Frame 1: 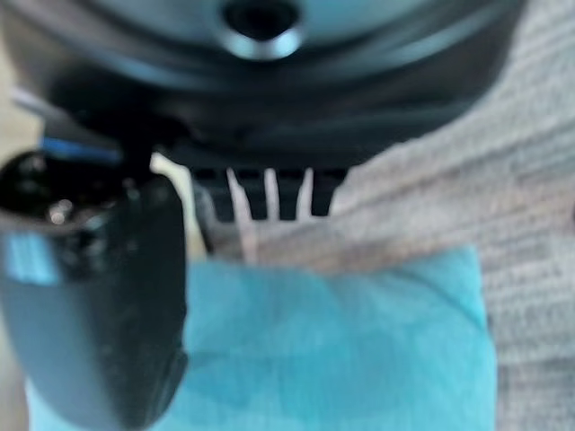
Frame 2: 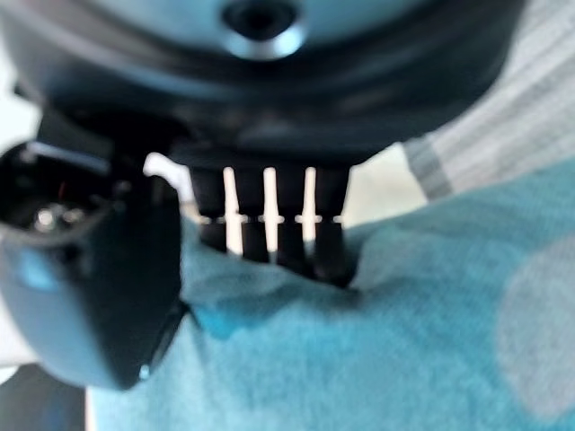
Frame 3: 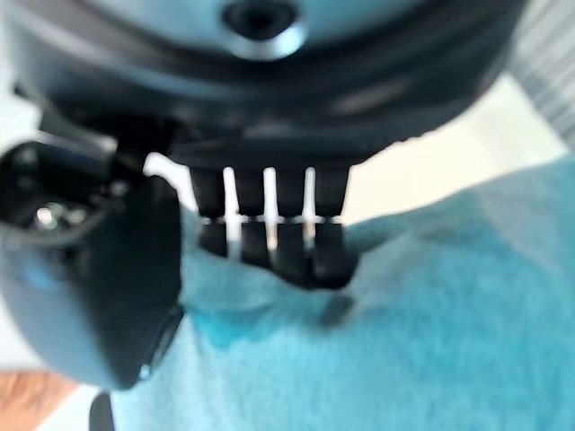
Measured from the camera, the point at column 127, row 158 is 7 cm away.
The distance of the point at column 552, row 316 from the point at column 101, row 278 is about 14 cm.
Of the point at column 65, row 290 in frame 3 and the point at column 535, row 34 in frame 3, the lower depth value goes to the point at column 65, row 290 in frame 3.
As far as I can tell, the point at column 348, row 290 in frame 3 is 12 cm from the camera.
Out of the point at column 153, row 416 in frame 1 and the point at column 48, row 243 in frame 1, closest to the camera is the point at column 48, row 243 in frame 1.
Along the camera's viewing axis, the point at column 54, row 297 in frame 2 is 7 cm out.
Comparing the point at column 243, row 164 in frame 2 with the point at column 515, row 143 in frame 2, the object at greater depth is the point at column 515, row 143 in frame 2.
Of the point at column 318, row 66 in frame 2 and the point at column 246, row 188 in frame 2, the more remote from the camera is the point at column 246, row 188 in frame 2.
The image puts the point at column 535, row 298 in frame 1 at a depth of 23 cm.
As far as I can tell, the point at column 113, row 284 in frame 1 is 7 cm from the camera.
